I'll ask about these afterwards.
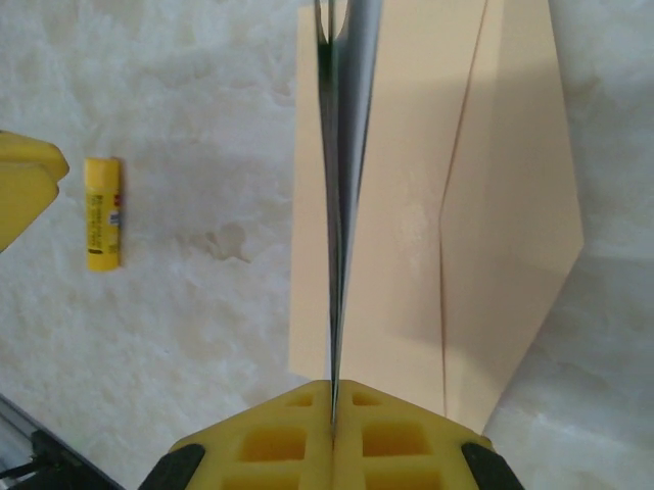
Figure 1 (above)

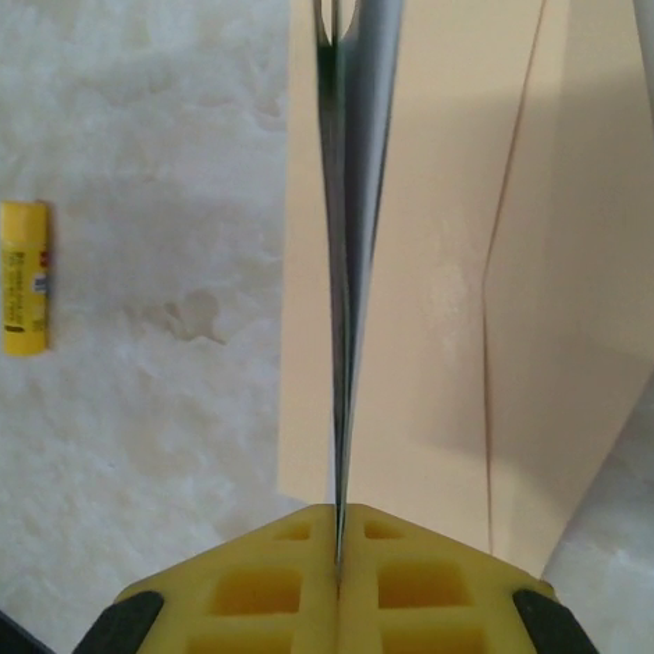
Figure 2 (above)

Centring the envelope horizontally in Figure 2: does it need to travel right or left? left
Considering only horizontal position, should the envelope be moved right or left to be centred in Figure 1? left
